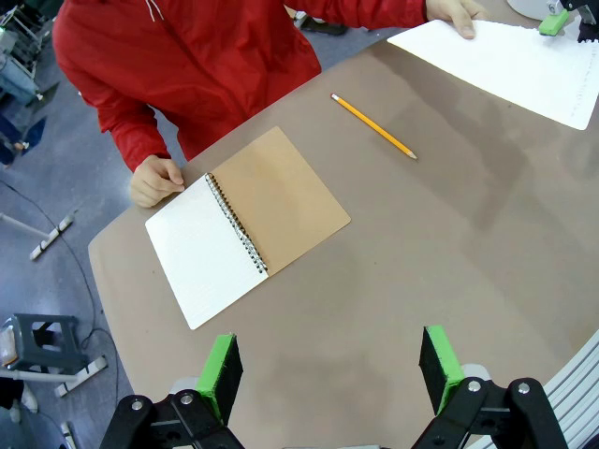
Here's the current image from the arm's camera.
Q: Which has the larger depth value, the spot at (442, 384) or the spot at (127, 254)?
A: the spot at (127, 254)
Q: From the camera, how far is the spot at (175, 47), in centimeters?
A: roughly 48.0cm
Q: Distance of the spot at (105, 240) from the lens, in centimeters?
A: roughly 57.1cm
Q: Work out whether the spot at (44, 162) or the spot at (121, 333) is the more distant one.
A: the spot at (44, 162)
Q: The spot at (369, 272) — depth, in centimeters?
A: roughly 43.0cm
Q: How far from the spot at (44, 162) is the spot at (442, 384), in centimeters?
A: roughly 308.7cm
